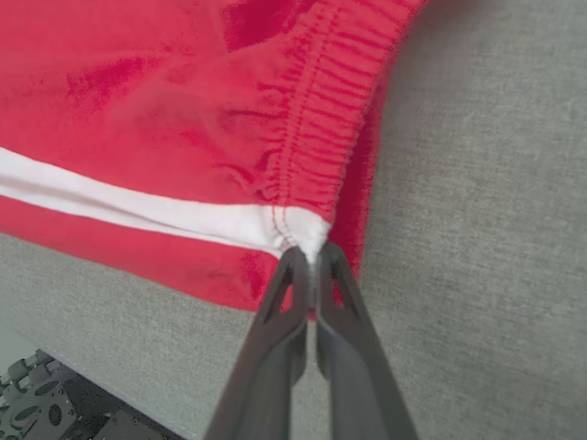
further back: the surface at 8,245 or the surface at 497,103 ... surface at 8,245
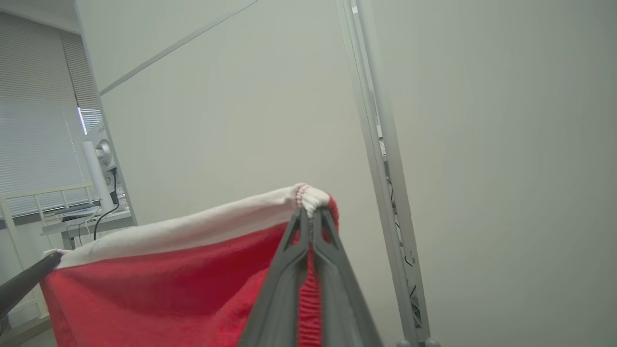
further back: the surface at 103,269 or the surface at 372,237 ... surface at 372,237
